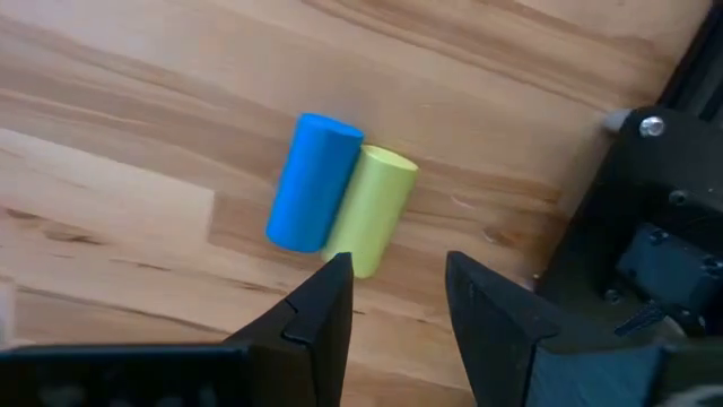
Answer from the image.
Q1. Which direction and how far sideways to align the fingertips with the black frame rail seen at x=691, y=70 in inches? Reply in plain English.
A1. With respect to the gripper tips, the lateral displacement of the black frame rail seen at x=691, y=70 is 5.4 inches right.

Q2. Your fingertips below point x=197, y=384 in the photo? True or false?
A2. False.

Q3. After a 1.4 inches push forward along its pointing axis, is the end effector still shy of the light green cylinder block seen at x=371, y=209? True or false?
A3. true

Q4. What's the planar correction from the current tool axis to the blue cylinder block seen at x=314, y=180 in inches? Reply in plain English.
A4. Aligning the claw with the blue cylinder block seen at x=314, y=180 in the tool frame takes 1.4 inches left and 0.3 inches up.

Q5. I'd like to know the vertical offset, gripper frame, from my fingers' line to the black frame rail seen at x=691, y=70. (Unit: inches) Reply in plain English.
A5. To bring the jaws onto the black frame rail seen at x=691, y=70 vertically in the wrist view, the gripper should travel 2.2 inches up.

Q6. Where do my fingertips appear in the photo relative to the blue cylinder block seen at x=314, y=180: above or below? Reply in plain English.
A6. In the photo, the fingertips are below the blue cylinder block seen at x=314, y=180.

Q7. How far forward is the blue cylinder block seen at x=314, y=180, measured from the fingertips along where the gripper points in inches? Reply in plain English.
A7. The blue cylinder block seen at x=314, y=180 lies ahead of the gripper tips, along the gripper axis, by 2.4 inches.

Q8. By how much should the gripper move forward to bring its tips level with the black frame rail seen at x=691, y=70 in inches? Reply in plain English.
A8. The black frame rail seen at x=691, y=70 lies ahead of the gripper tips, along the gripper axis, by 3.3 inches.

